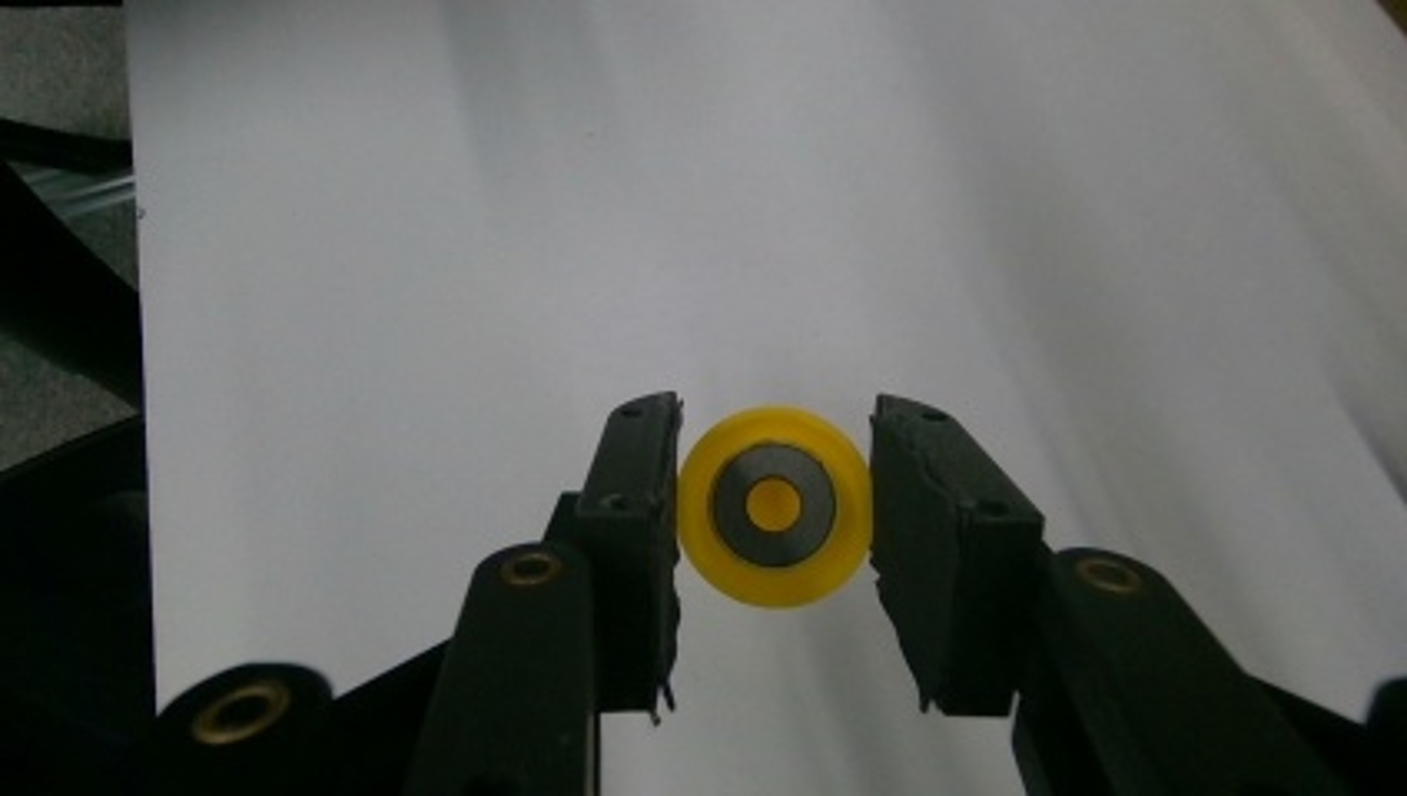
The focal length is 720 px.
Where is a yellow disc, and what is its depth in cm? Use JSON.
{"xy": [774, 588], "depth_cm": 8.5}
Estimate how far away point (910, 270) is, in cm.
17.5
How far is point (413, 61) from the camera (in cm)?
21.2
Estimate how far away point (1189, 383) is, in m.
0.16
